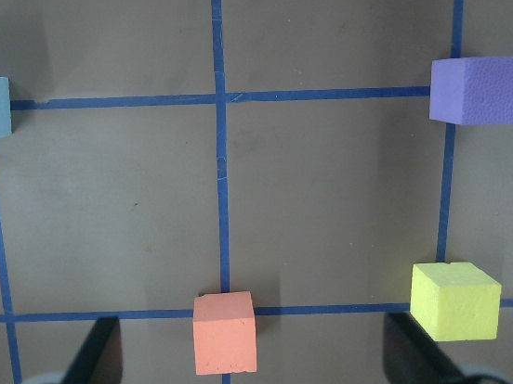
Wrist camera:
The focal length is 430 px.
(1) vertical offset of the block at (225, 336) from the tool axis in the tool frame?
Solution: down 13.6 cm
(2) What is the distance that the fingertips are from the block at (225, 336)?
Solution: 28.6 cm
